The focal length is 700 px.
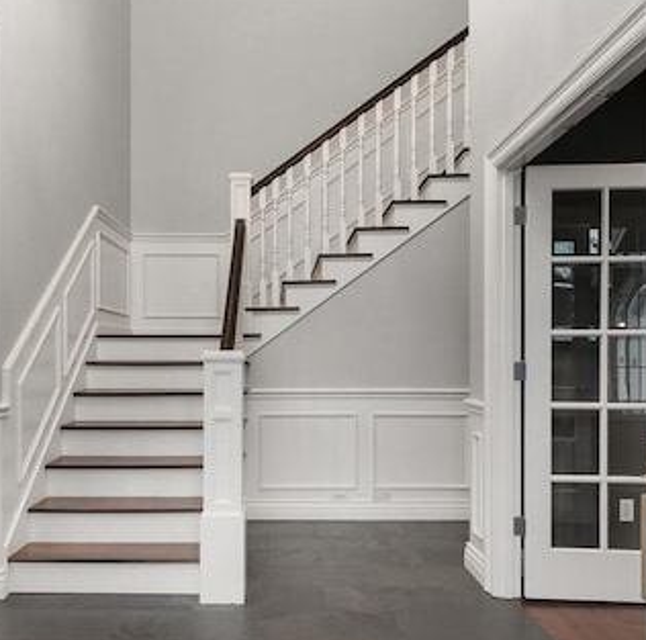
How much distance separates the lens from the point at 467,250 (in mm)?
5060

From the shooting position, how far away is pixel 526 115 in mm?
2982

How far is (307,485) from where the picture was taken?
490cm

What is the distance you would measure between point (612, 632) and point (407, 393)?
2.27 m

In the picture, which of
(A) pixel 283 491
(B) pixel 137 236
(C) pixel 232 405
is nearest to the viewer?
(C) pixel 232 405

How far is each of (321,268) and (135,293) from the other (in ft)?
6.22

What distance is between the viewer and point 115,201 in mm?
5667

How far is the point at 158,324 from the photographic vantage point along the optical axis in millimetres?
6073

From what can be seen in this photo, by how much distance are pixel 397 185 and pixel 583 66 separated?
3064mm

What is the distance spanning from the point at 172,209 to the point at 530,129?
391cm

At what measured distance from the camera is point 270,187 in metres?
5.53

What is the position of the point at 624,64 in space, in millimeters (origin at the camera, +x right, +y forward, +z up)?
(899, 2208, 764)

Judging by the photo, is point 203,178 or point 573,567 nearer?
point 573,567

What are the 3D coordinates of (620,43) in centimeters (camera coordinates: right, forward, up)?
(86, 215, 80)

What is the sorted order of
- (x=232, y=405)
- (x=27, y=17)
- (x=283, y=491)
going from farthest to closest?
(x=283, y=491)
(x=27, y=17)
(x=232, y=405)

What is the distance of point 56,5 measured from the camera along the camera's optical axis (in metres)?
4.29

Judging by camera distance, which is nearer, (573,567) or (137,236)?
(573,567)

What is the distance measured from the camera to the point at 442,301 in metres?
5.05

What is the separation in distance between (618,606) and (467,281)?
2467 millimetres

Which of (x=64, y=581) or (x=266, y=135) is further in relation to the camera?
(x=266, y=135)

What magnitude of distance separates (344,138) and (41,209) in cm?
244

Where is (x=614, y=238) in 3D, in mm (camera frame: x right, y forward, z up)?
(1359, 3402, 376)

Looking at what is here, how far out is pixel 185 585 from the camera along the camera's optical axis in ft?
10.7
